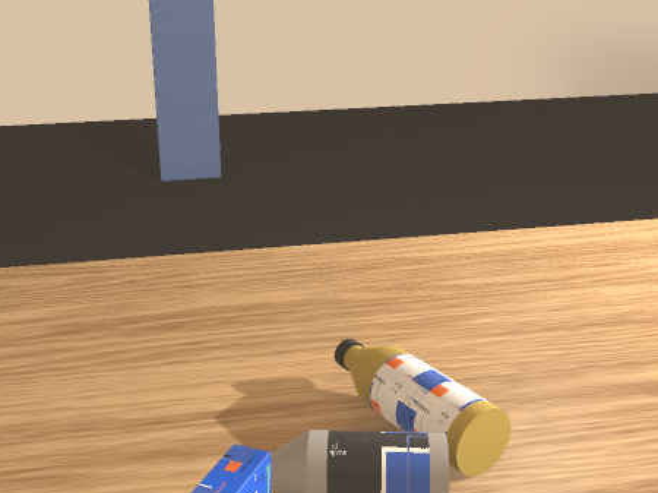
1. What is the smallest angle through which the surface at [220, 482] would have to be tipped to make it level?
0 degrees
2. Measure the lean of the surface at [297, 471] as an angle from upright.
28 degrees
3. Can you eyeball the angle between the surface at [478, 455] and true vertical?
0 degrees
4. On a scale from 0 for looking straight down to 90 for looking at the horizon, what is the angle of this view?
68 degrees
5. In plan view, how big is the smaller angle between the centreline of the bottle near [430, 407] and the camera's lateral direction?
55 degrees
